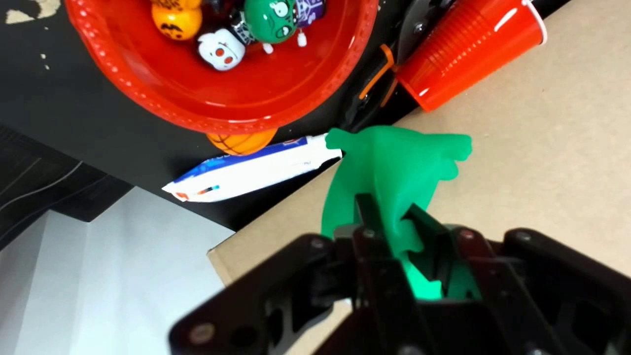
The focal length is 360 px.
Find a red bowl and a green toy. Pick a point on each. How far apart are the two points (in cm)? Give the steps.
Red bowl: at (244, 100), depth: about 26.1 cm
Green toy: at (268, 16), depth: about 23.8 cm
Gap in the image plane: about 5.4 cm
Depth gap = 26.1 - 23.8 = 2.3 cm
Distance = sqrt(gap in the image plane^2 + depth gap^2) = sqrt(5.4^2 + 2.3^2) = 5.9 cm
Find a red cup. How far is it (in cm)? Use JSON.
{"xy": [487, 30], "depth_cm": 28.6}
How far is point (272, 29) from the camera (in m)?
0.24
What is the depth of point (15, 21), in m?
0.23
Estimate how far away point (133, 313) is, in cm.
100.4
